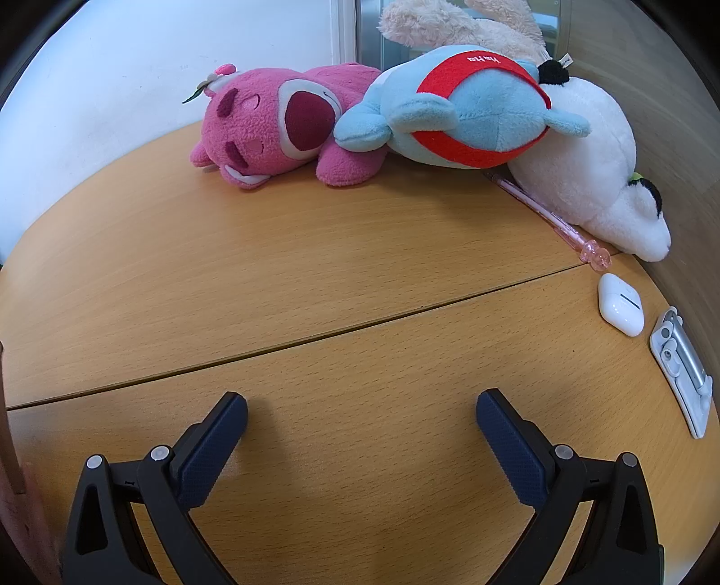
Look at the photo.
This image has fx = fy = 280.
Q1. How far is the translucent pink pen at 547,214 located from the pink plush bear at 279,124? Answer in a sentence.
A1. The straight-line distance between the translucent pink pen at 547,214 and the pink plush bear at 279,124 is 26 centimeters.

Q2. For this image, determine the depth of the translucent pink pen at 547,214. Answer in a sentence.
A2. The z-distance from the camera to the translucent pink pen at 547,214 is 20 centimeters.

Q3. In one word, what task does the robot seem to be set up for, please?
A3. Grasping

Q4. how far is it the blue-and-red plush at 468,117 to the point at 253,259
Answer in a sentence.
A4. From the blue-and-red plush at 468,117 to the point at 253,259 it is 18 centimeters.

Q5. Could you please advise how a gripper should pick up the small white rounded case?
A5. Grip it gently by its opposite sides so that it doesn't slip or get scratched.

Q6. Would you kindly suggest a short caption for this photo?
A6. Plush toys beyond two open grippers

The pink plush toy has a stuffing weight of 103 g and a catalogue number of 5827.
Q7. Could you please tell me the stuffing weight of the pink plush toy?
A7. 103 g

